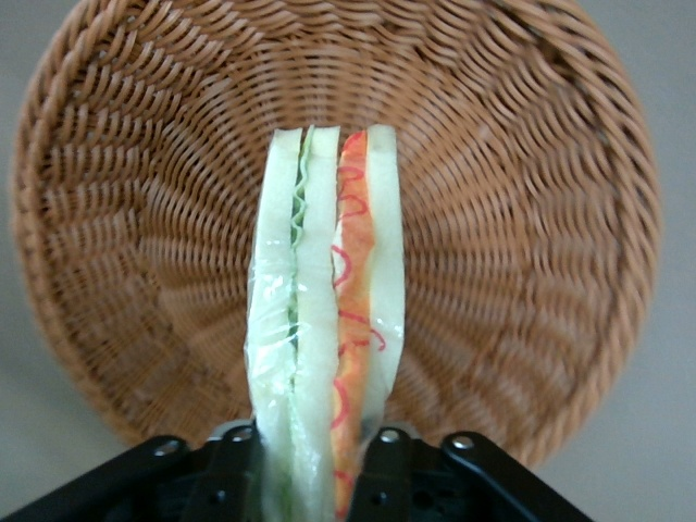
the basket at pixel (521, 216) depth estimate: 0.219 meters
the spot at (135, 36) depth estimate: 0.179 meters
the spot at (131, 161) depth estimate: 0.221 meters
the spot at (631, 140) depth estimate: 0.168 meters
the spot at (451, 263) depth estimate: 0.229 meters
